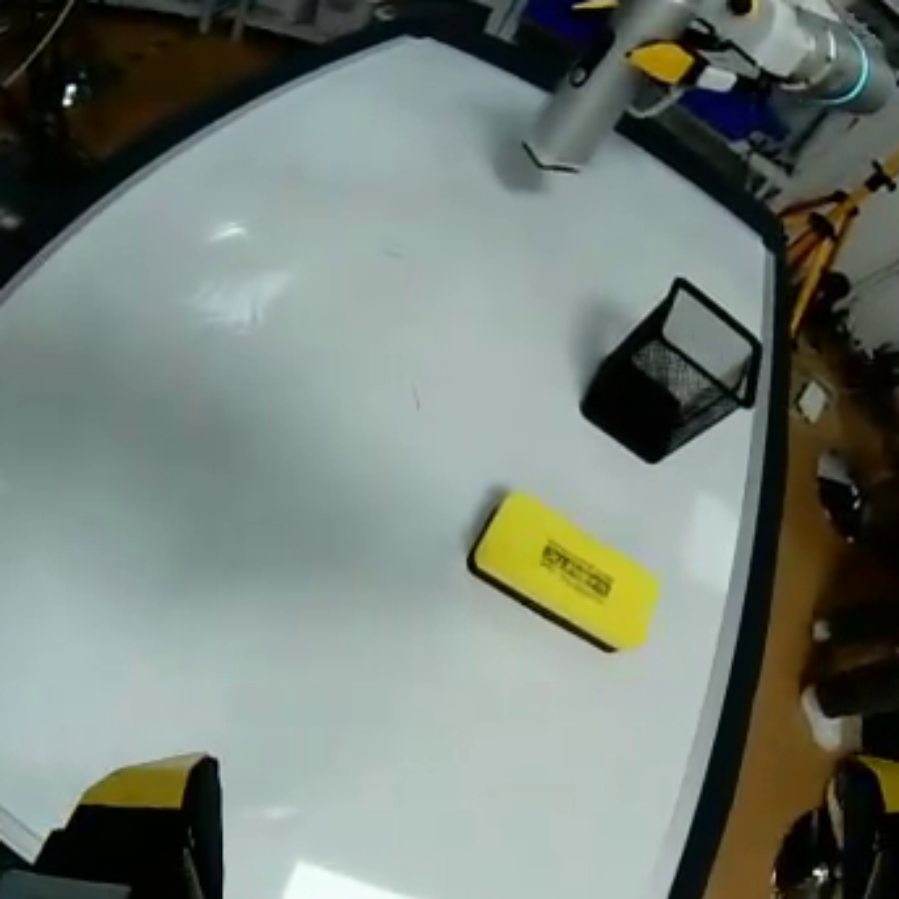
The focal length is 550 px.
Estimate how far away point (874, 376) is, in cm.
239.9
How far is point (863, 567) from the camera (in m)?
1.820
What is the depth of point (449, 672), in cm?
28.5
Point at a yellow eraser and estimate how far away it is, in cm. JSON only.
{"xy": [533, 554], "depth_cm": 30.1}
